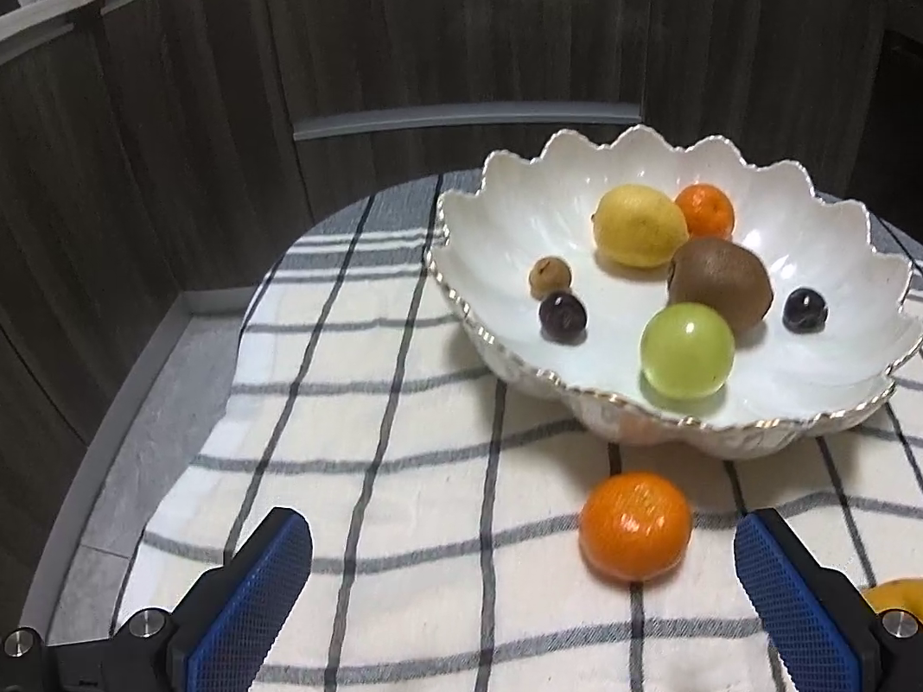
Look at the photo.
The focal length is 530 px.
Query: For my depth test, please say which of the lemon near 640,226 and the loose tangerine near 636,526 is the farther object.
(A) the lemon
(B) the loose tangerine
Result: A
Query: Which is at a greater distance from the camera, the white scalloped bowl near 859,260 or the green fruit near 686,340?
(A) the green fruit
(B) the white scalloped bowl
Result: B
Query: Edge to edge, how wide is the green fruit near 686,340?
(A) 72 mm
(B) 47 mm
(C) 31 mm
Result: B
